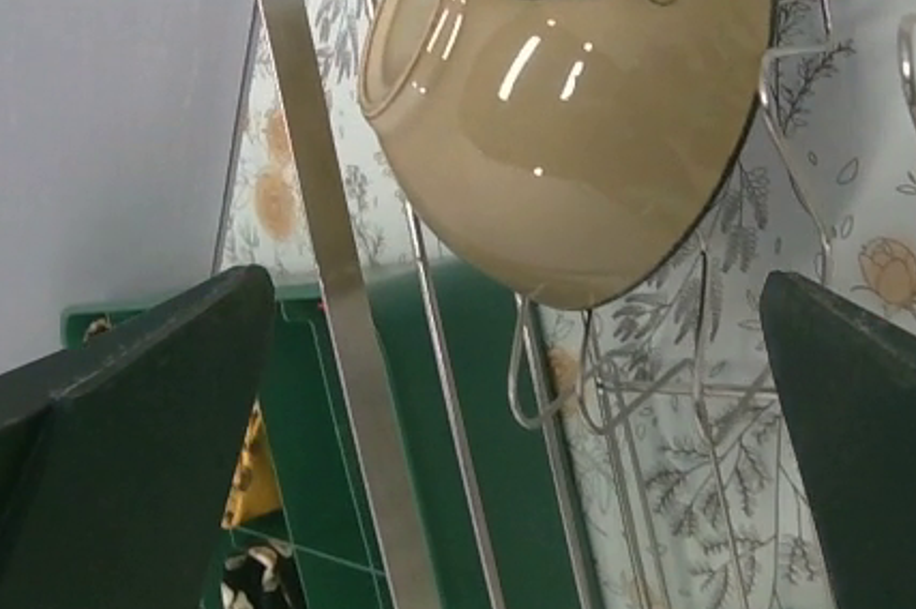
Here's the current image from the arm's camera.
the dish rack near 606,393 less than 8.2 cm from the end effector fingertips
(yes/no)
no
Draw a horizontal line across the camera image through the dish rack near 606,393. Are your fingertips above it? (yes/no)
yes
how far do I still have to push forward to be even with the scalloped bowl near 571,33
1.7 in
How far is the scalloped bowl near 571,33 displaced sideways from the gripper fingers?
right 0.4 in
